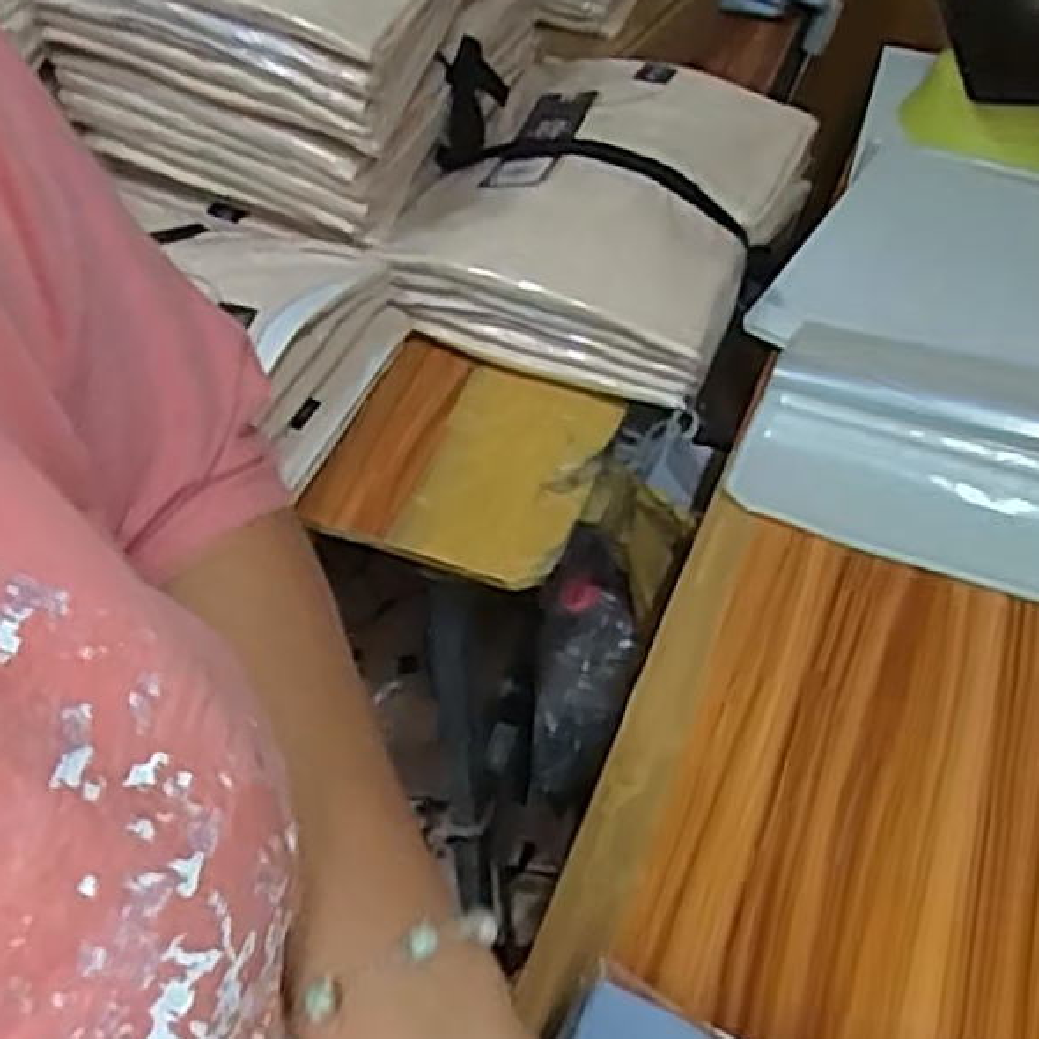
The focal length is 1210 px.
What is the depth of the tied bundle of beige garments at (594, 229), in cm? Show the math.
Endpoints: (399, 217), (720, 346)
Actual span ~ 22.4 cm
Span in pixels = sqrt((720 - 399)**2 + (346 - 217)**2) = 346 px
Distance = focal length * actual span / span in pixels = 1210 * 22.4 / 346 = 78.3 cm
